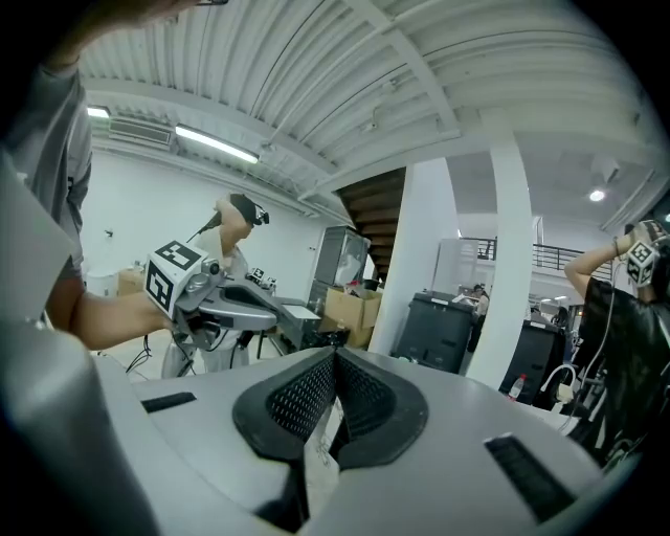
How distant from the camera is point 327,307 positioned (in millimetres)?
1674

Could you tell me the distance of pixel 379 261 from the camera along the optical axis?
3354 mm

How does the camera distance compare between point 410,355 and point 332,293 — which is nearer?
point 410,355

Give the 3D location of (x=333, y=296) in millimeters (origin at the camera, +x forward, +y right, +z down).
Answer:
(1612, -33, 289)

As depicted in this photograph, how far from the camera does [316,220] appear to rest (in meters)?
3.722

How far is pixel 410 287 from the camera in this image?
1.617 metres

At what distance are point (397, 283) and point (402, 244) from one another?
36.2 cm

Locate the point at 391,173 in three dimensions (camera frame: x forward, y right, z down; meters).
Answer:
(1.802, 0.703, -1.240)

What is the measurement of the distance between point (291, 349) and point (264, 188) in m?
2.768

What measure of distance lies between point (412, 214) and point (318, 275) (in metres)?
1.490

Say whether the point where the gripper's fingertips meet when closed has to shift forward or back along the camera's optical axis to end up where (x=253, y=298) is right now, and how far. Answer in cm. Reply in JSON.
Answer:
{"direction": "forward", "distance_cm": 11.4}

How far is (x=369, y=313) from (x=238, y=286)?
1.278 meters

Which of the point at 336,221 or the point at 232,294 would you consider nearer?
the point at 232,294

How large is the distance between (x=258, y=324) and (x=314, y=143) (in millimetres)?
2247

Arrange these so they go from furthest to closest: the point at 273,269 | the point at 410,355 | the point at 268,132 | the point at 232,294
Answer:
the point at 273,269, the point at 268,132, the point at 410,355, the point at 232,294

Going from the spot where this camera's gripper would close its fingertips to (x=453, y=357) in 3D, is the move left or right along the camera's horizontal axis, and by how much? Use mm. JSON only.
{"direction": "right", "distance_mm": 897}

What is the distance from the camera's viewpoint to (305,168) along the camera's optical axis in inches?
89.28

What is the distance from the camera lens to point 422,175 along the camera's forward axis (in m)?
1.545

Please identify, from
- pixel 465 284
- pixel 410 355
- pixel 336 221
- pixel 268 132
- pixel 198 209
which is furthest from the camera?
pixel 336 221

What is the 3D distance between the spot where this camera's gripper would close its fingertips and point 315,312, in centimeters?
166.5

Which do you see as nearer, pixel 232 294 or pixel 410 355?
pixel 232 294

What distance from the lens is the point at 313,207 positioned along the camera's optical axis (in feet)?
10.041

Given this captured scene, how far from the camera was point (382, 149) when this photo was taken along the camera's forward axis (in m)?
1.411

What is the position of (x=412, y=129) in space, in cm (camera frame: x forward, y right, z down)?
(114.5, 74.1, -135.7)

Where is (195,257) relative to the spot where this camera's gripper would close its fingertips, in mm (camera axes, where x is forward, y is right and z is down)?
(96, -219, -72)

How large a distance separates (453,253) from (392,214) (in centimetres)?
108.1

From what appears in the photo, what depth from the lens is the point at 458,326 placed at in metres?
0.986
